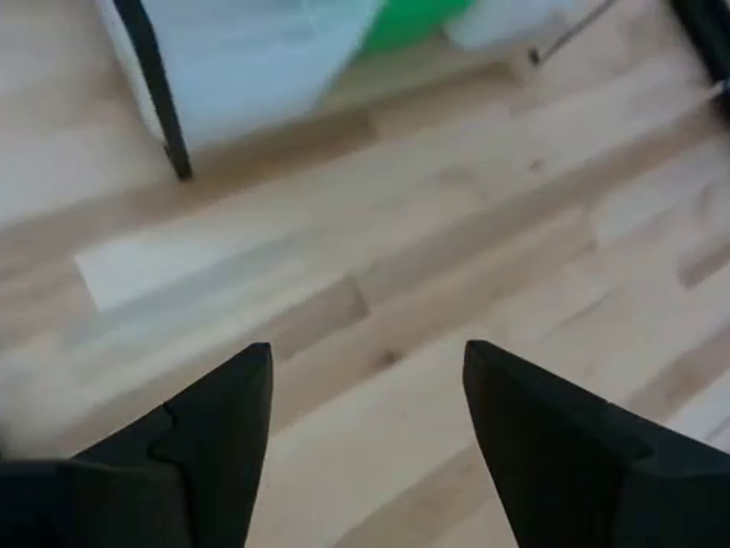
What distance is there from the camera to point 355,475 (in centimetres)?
36.9

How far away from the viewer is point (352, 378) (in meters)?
0.384

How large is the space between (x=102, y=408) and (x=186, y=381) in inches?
2.22

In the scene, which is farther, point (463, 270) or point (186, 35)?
point (463, 270)

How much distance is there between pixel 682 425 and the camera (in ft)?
1.668

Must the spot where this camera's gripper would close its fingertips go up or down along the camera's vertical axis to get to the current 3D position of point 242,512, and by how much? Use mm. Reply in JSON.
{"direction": "down", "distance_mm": 20}

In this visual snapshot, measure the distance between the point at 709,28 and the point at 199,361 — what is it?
0.725 meters

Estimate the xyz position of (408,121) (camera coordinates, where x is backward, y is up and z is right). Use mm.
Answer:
(-458, 140, 39)

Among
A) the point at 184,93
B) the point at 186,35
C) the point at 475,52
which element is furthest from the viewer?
the point at 475,52

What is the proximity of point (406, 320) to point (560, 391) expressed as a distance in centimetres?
33.4

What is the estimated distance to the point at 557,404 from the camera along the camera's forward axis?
0.076m

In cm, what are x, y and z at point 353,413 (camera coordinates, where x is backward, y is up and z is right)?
(-37.9, -10.7, -1.0)

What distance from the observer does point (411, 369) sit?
0.407 metres

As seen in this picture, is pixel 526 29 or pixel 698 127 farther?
pixel 698 127

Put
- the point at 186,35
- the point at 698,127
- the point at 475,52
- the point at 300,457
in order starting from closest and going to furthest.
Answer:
the point at 186,35 → the point at 300,457 → the point at 475,52 → the point at 698,127

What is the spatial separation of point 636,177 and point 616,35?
0.582 feet

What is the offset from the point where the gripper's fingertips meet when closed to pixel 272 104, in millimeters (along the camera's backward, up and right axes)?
(-216, 134, -62)

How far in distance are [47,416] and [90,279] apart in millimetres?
93

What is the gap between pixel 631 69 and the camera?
1.961ft

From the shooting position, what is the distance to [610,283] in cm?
51.2

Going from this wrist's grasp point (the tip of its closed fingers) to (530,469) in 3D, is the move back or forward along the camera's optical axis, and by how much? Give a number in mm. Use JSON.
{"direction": "back", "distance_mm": 30}

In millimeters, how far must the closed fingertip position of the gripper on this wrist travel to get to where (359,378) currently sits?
284

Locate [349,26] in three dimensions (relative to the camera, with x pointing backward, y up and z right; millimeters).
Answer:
(-273, 137, -9)

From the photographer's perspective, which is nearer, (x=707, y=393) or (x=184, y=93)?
(x=184, y=93)

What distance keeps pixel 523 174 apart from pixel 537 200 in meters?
0.029

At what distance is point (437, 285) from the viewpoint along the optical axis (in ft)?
1.420

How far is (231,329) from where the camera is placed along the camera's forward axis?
0.356 meters
